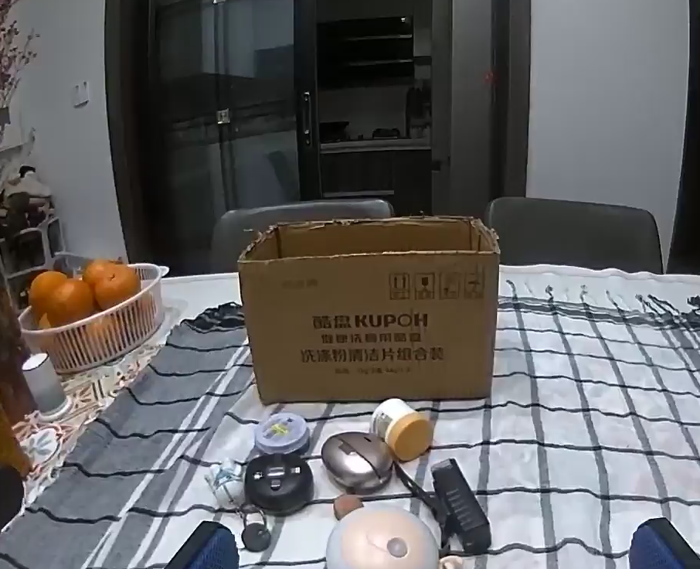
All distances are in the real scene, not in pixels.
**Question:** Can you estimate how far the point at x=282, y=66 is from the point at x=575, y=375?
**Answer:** approximately 5.2 ft

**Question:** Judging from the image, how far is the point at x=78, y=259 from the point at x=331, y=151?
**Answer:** approximately 7.1 ft

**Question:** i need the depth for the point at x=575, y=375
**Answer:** approximately 1.5 ft

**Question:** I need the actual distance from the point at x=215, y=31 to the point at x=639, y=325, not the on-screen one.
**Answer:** approximately 5.8 ft

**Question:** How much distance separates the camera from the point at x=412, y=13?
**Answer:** approximately 10.5 ft

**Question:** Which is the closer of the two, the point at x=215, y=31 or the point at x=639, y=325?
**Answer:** the point at x=639, y=325

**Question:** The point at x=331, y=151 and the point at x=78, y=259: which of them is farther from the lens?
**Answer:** the point at x=331, y=151

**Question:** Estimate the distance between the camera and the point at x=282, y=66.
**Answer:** approximately 5.4 ft

